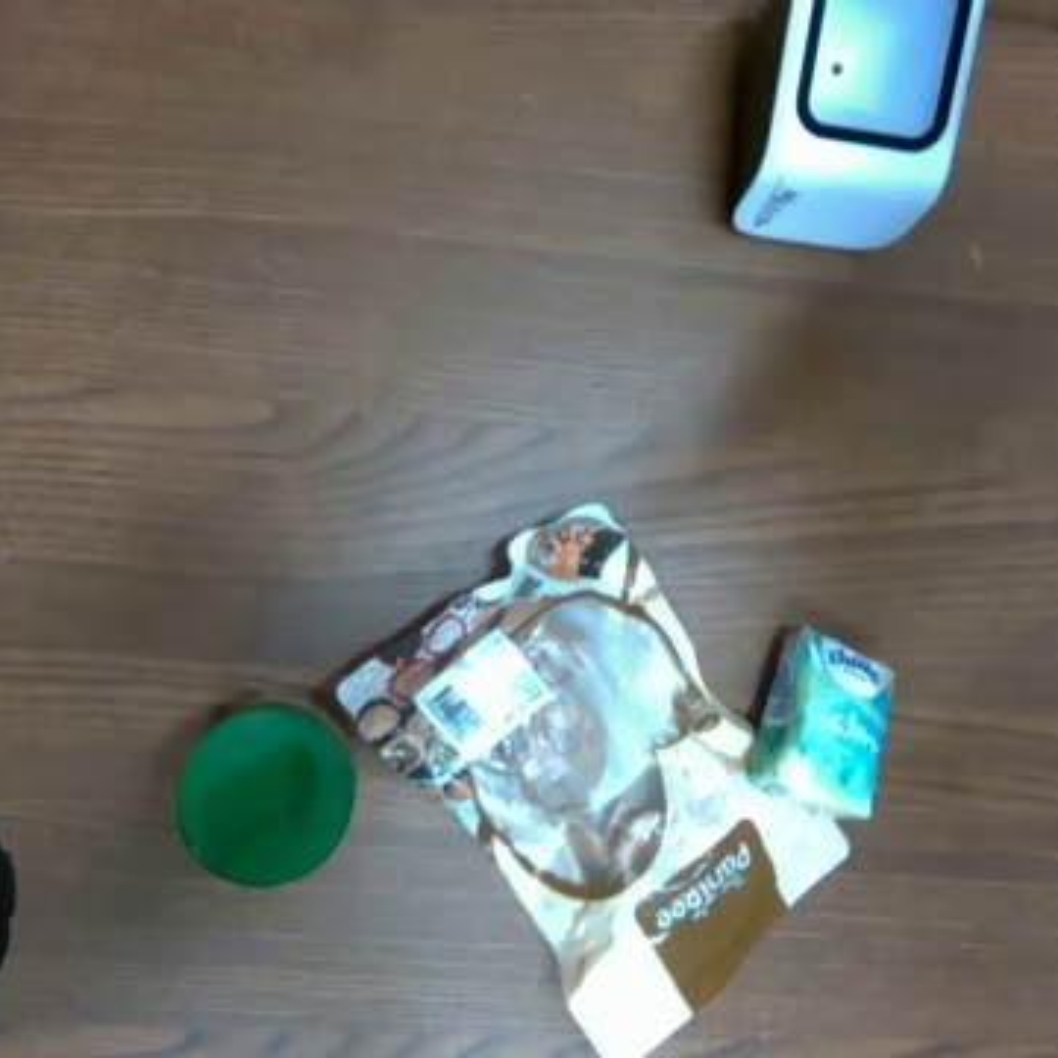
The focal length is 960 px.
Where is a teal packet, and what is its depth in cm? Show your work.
Position in the image: (815, 765)
Opposite edges: (807, 799), (848, 646)
Apparent size = sqrt((848 - 807)**2 + (799 - 646)**2) = 158 px
Real size ~ 7.3 cm
Depth = focal length * real size / apparent size = 960 * 7.3 / 158 = 44.4 cm
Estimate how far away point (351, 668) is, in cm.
44.4
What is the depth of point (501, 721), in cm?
41.9
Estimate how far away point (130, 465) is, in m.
0.440
